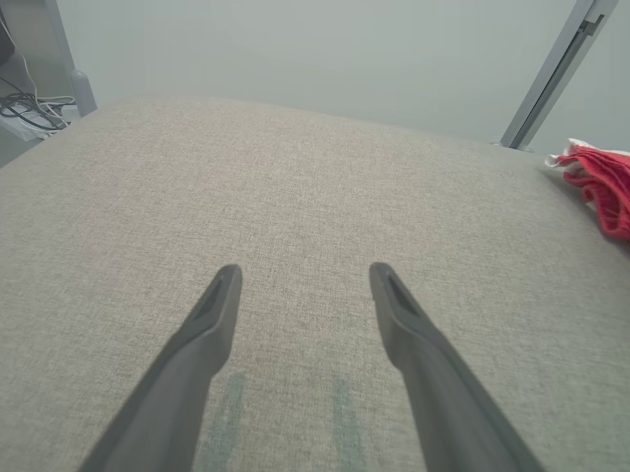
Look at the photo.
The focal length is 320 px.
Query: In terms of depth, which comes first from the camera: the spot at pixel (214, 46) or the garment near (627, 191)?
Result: garment near (627, 191)
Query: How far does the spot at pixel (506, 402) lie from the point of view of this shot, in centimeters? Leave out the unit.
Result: 14.7
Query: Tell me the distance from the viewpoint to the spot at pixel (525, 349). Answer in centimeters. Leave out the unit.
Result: 16.8
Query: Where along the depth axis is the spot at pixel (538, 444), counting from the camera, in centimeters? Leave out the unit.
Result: 13.6
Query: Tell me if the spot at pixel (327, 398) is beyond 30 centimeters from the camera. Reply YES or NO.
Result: NO
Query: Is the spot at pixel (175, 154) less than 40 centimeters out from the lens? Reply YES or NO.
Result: YES
